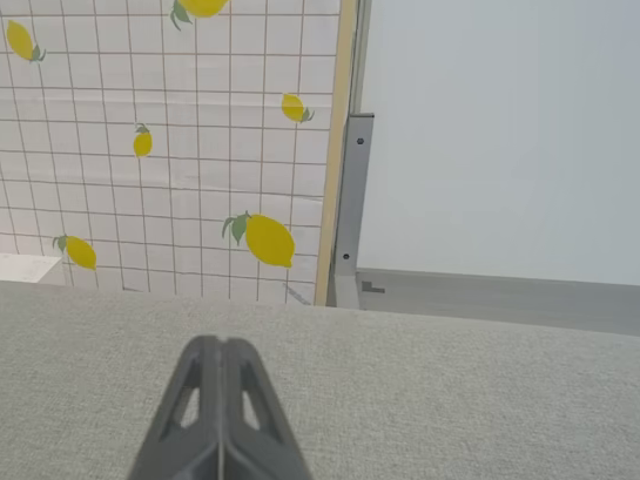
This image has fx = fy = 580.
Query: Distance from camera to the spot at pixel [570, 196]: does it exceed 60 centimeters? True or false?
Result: true
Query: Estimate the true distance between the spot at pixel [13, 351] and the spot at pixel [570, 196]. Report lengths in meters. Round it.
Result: 0.95
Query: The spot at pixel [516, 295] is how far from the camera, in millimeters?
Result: 1151
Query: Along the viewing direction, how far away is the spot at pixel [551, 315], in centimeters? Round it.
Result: 116
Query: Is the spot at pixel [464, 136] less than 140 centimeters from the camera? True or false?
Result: true
